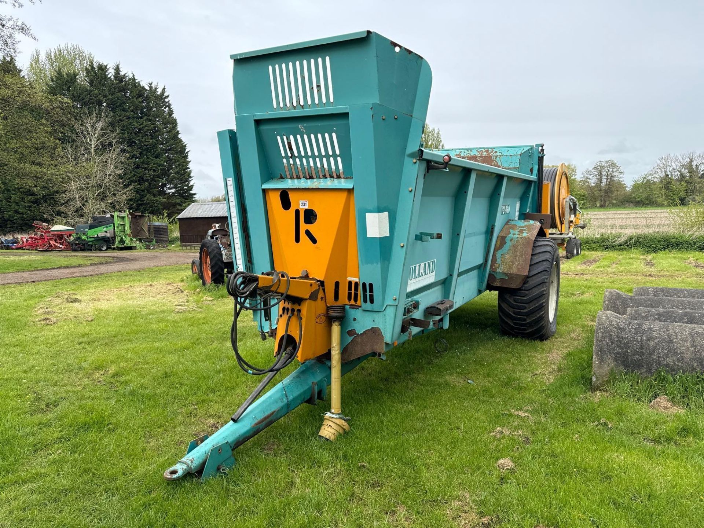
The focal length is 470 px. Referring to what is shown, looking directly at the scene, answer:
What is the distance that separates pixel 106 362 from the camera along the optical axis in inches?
191

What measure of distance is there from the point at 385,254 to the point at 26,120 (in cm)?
1719

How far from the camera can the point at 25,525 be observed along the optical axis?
2412 mm

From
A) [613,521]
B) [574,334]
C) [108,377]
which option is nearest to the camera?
[613,521]

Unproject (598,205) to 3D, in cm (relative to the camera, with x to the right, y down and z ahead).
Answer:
(2356, -555, 4494)

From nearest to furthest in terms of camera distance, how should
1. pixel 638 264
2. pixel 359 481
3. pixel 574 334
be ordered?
pixel 359 481 < pixel 574 334 < pixel 638 264

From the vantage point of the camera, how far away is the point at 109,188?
30156mm

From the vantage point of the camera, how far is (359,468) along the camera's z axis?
282 centimetres

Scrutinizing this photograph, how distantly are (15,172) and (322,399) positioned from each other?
1985 centimetres

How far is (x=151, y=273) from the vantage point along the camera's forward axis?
40.8 feet

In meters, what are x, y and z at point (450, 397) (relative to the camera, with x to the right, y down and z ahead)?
(0.80, 1.08, 3.81)

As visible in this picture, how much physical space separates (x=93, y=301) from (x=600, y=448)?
318 inches

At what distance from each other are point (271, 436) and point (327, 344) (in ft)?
2.49

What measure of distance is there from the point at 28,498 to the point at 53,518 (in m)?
0.28

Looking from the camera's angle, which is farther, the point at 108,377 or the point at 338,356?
the point at 108,377

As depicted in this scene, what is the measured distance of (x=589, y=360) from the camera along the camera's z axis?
4492 millimetres

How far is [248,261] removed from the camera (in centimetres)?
358

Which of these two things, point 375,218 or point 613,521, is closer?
point 613,521

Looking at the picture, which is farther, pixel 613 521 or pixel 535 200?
pixel 535 200

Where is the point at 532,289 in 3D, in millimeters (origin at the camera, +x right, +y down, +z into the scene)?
(1810, 251, 4711)

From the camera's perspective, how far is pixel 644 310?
4156 mm

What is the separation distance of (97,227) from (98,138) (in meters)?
11.6

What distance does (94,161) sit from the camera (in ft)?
97.9
